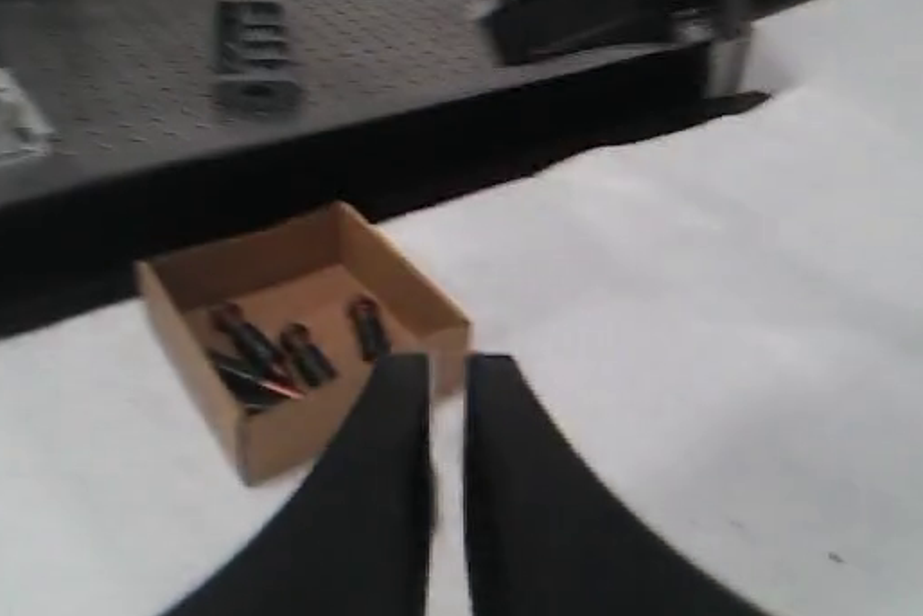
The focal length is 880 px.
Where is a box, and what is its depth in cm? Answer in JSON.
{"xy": [300, 270], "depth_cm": 62.4}
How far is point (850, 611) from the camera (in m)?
0.435
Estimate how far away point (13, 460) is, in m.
0.479
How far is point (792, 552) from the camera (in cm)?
46.3
